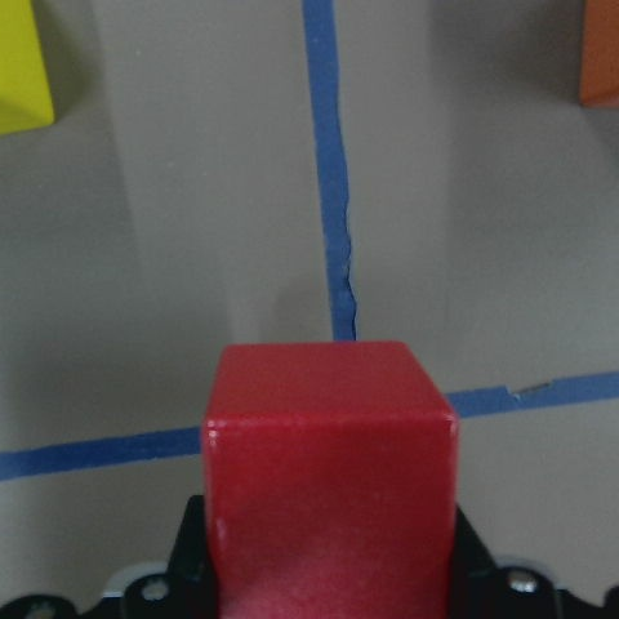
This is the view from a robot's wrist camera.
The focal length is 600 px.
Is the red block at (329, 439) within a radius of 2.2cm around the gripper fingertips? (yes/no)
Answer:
no
